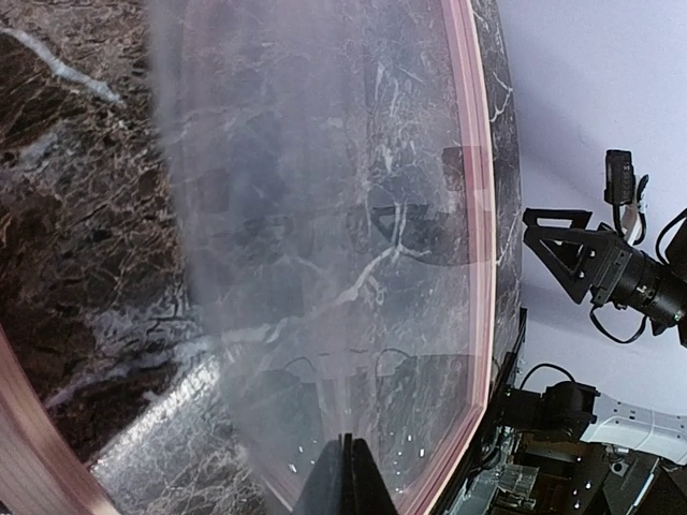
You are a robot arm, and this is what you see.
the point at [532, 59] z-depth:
456 millimetres
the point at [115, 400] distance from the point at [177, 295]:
35 millimetres
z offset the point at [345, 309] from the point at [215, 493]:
53 millimetres
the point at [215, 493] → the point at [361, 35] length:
205 millimetres
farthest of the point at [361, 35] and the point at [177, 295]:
The point at [361, 35]
